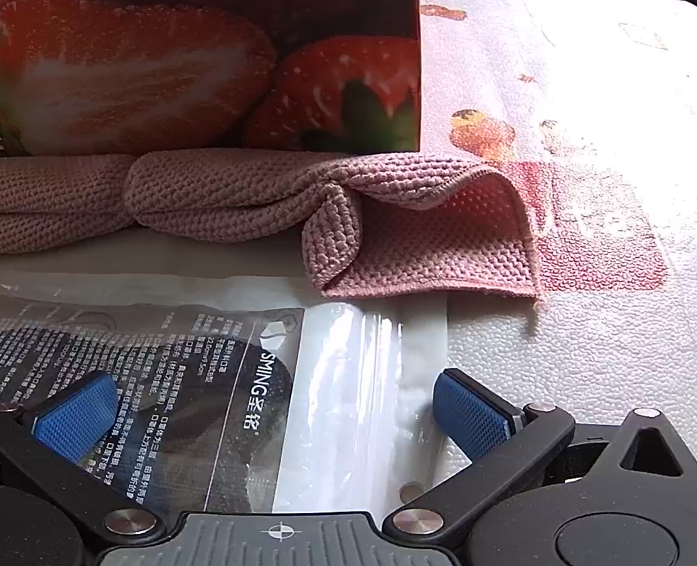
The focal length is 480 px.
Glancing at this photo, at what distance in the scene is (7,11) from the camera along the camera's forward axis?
15.6 cm

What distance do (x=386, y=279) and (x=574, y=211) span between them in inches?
3.97

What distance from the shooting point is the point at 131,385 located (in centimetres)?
16.6

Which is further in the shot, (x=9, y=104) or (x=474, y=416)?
(x=9, y=104)

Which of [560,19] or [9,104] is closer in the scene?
[9,104]

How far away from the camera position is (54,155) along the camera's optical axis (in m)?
0.222

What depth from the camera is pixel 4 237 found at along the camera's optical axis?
0.692 ft

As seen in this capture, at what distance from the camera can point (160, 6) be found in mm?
164

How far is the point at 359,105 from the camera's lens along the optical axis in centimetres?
20.5

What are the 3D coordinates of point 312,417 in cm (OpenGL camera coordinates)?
(-1.1, -4.4, -15.5)

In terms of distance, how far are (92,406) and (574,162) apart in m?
0.238

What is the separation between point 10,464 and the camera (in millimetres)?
63

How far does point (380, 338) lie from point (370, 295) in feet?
0.053

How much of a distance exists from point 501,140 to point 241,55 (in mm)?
140

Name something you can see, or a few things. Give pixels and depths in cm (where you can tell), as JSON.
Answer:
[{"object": "flat clear plastic bag", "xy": [181, 363]}, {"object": "red strawberry box", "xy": [181, 56], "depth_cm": 18.5}, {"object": "pink knitted cloth", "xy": [227, 206], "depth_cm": 20.0}, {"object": "table", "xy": [626, 102], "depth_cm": 26.3}]

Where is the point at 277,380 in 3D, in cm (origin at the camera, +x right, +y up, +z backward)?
(-2.4, -3.3, -16.4)

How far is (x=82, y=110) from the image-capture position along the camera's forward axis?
206 millimetres

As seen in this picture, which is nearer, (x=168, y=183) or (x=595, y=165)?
(x=168, y=183)
